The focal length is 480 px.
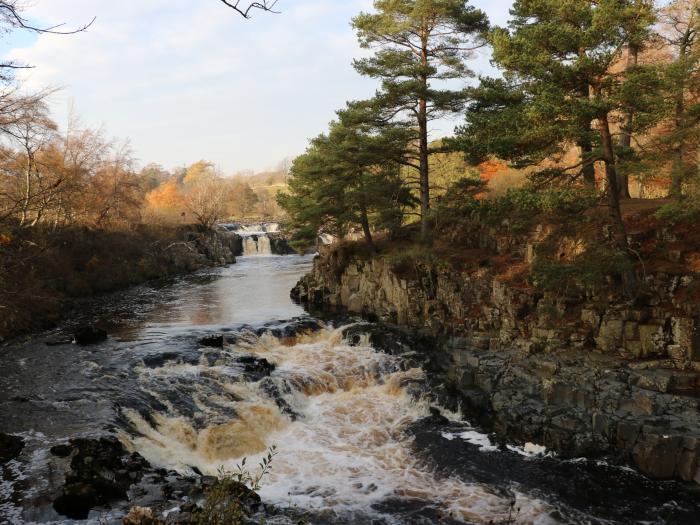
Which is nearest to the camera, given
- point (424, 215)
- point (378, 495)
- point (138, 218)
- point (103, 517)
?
point (103, 517)

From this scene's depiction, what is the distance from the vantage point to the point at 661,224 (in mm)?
13891

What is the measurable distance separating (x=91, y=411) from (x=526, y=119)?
13.4 m

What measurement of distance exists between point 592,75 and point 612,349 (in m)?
6.93

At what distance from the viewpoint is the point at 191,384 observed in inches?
554

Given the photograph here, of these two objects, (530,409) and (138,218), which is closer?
(530,409)

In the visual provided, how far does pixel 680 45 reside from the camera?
18.0 metres

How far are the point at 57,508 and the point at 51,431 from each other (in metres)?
3.34

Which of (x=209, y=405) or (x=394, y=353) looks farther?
(x=394, y=353)

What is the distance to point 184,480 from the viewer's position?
935cm

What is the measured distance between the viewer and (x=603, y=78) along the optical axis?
1251cm

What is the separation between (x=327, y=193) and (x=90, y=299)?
1479 cm

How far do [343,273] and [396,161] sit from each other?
6.62 m

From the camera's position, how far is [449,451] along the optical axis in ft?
37.9

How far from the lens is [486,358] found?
14.6 meters

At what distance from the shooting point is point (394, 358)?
1689 cm

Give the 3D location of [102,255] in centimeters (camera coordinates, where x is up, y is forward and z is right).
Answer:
(45, 3122, -1593)

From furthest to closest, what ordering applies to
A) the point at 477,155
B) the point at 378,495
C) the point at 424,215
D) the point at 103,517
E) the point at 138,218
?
1. the point at 138,218
2. the point at 424,215
3. the point at 477,155
4. the point at 378,495
5. the point at 103,517

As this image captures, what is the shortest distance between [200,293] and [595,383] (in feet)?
75.3

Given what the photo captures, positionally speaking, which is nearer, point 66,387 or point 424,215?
point 66,387

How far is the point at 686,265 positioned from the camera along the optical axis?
40.9ft

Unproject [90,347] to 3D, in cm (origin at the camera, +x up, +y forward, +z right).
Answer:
(-299, 1706, -913)

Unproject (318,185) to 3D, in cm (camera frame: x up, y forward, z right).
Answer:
(364, 2291, -149)
